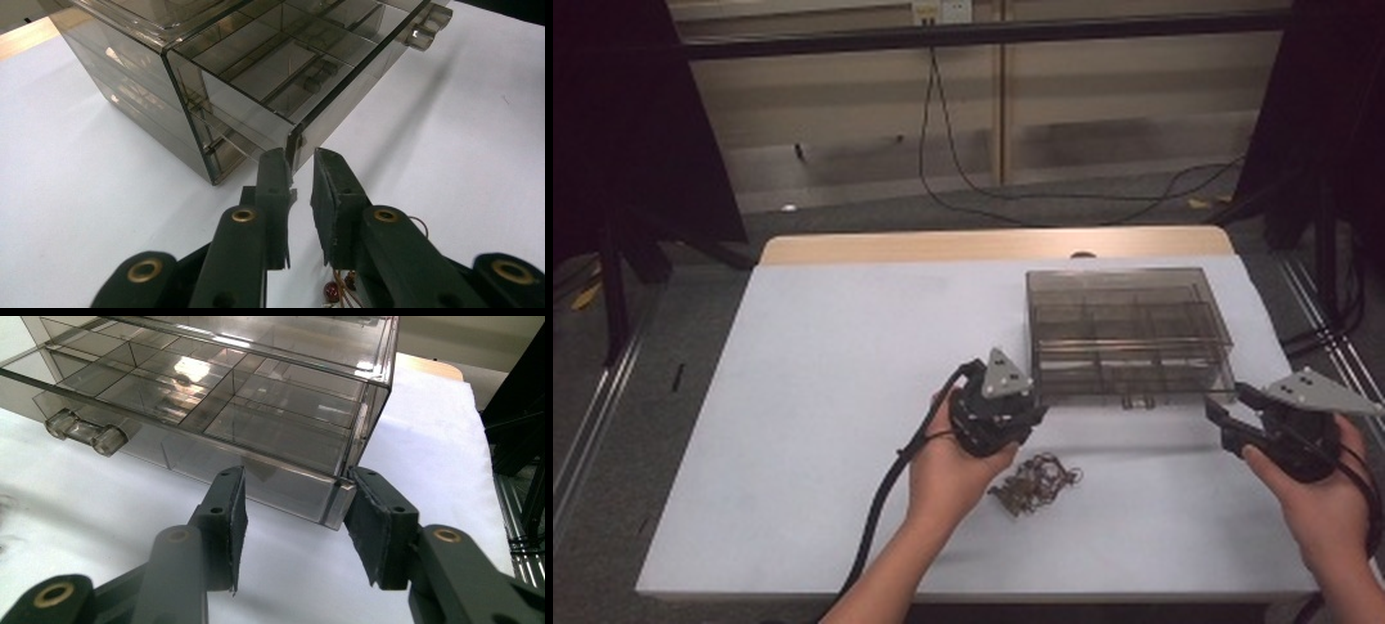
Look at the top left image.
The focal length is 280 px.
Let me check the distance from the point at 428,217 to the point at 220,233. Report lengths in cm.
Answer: Close to 16.1 cm.
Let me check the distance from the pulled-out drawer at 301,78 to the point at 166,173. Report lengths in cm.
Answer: Close to 11.9 cm.
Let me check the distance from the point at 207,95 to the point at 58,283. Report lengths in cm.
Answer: Close to 14.2 cm.
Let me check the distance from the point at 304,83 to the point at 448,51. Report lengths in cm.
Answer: Close to 16.9 cm.
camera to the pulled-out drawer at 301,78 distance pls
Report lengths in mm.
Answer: It's about 207 mm away.
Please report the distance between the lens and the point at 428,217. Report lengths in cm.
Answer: Around 17.7 cm.
